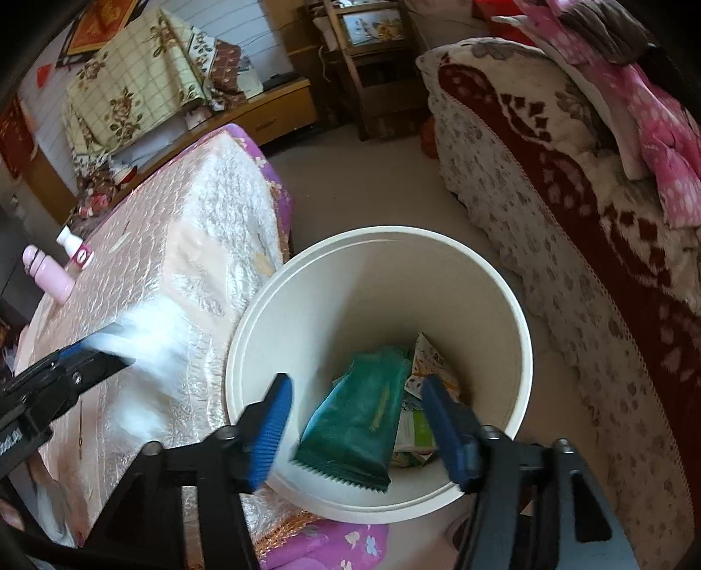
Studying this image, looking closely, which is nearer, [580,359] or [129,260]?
[129,260]

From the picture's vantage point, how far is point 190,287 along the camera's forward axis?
0.236m

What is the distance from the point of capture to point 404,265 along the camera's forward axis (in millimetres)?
284

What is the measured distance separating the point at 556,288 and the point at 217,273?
20.84 inches

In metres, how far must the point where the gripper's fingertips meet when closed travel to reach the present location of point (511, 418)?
0.112

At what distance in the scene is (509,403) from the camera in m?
0.164

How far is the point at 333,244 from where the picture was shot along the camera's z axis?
0.902 feet

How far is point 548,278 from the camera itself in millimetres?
398

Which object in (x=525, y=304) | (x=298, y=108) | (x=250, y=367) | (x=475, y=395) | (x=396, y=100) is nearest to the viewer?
(x=250, y=367)

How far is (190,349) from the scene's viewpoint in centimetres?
20.6

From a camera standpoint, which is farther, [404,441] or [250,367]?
[404,441]

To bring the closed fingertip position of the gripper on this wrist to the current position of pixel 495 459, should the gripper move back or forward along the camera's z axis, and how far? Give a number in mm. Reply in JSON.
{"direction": "back", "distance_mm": 69}

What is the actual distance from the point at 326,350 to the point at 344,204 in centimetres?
69.8

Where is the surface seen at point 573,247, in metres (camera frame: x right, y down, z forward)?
(0.300, -0.087, 0.271)

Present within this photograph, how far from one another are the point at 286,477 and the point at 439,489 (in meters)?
0.116

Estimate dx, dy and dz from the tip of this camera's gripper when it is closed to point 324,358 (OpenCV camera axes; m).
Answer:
(-0.042, 0.031, 0.257)

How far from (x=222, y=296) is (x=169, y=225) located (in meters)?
0.114

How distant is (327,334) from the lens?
14.59 inches

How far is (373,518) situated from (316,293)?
24.0 cm

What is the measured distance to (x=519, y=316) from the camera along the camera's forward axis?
0.592ft

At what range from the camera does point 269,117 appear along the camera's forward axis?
3.486ft

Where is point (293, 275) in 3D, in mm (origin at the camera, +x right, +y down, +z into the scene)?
(-63, -38, 280)

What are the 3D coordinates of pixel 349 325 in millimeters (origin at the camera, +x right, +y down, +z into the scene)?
(-5, 19, 382)

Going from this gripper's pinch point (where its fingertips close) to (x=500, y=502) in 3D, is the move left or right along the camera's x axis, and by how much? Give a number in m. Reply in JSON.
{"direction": "right", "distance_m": 0.034}

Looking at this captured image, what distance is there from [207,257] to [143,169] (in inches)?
58.84

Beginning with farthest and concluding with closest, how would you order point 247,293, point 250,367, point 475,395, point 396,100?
point 396,100
point 247,293
point 475,395
point 250,367

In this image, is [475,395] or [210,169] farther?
[210,169]
